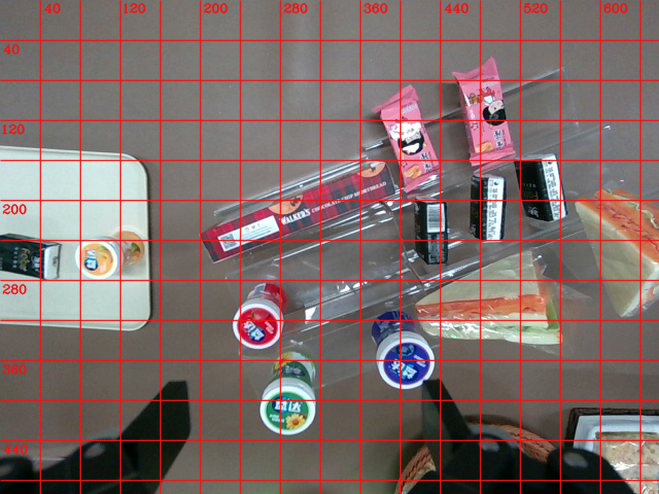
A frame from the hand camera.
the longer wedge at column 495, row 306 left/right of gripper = right
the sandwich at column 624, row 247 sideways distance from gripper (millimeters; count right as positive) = 288
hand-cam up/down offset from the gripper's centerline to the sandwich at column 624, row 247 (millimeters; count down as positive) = -25
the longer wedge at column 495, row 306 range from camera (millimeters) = 379
